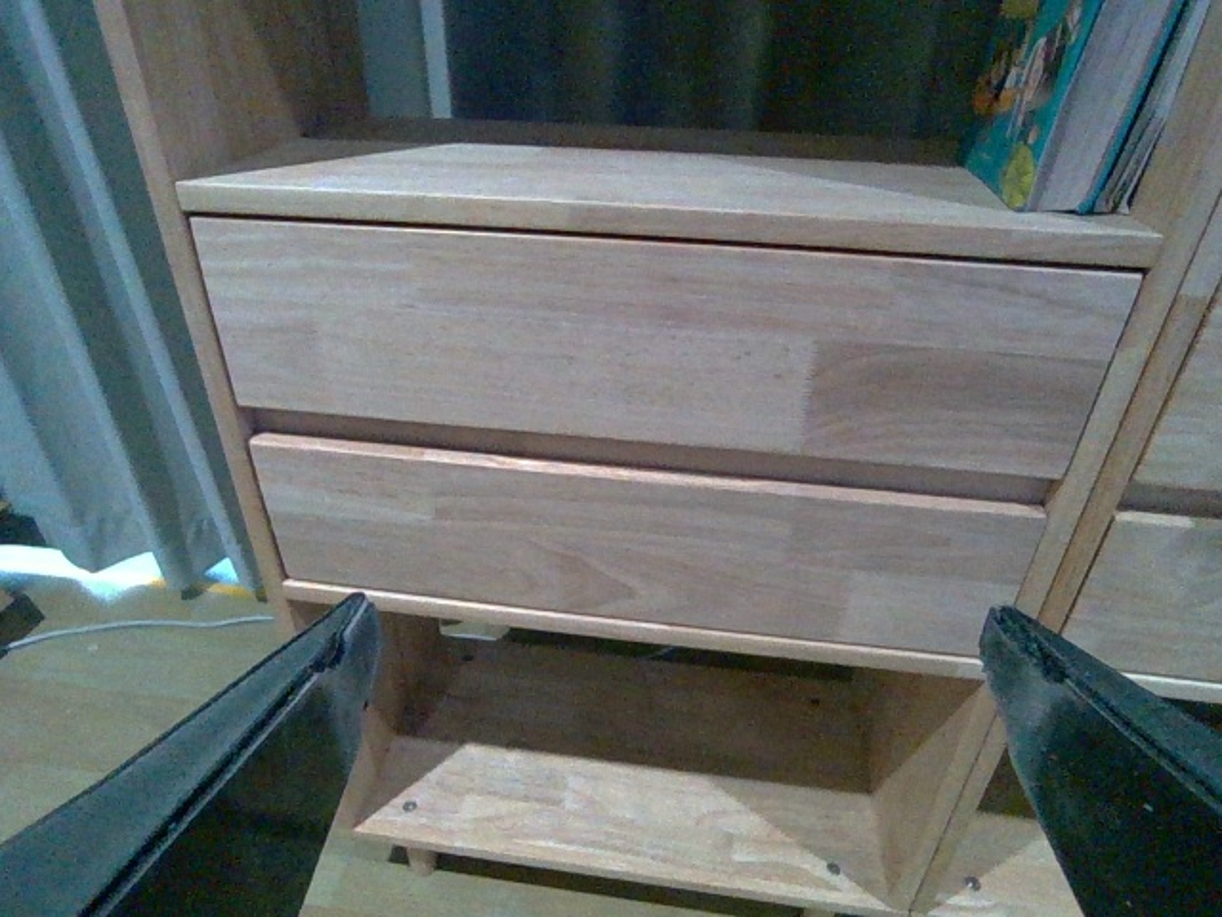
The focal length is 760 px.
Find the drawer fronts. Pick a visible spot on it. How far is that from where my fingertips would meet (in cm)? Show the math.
Where the fingertips would meet: pixel (677, 628), depth ≈ 10.2 cm
Drawer fronts: pixel (659, 352), depth ≈ 45.5 cm
Forward = object depth - fingertip depth = 45.5 - 10.2 = 35.3 cm
Right of the fingertips ≈ 2.0 cm
Down from the fingertips ≈ -9.0 cm
Distance = √(forward² + right² + down²) = √(35.3² + 2.0² + (-9.0)²) = 36.5 cm
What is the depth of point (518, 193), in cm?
43.4
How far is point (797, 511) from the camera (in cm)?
50.0
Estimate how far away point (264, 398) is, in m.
0.518
